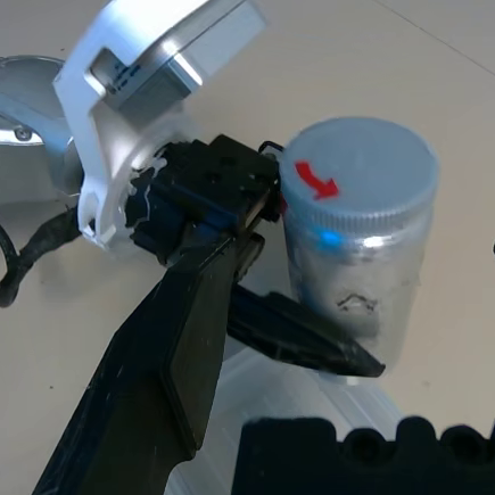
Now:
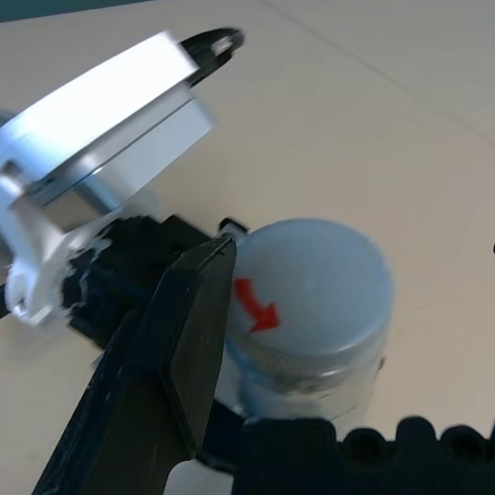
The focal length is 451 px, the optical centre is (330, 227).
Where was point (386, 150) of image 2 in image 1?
[421, 104]
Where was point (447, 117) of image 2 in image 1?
[485, 71]
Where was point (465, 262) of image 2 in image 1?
out of view
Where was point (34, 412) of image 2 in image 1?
[86, 346]
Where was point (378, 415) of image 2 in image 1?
[417, 361]
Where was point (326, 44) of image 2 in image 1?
out of view
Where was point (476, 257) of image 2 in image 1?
out of view
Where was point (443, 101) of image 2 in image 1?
[480, 55]
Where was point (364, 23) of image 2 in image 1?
out of view
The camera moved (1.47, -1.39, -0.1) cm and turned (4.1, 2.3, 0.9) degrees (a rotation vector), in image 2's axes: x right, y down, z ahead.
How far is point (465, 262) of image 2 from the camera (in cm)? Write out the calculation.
Same point in image 1: out of view, so can't triangulate
Estimated depth ~ 37.8 cm
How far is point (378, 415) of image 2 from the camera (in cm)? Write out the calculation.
Same point in image 1: (417, 361)
Lens distortion: small
Corrected for the turn = (417, 361) rotated by (-4.1, -2.3, -0.9) degrees = (403, 395)
Shift in x = 403 - 378 = 25 px
Pixels from centre = 403 - 330 = 73 px
Depth = (focal length * move right - pixels from centre * move ahead) / shift = (451 * 1.47 - 73 * (-0.1)) / 25 = (662.97 - (-7.3)) / 25 = 670.27 / 25 = 26.8 cm
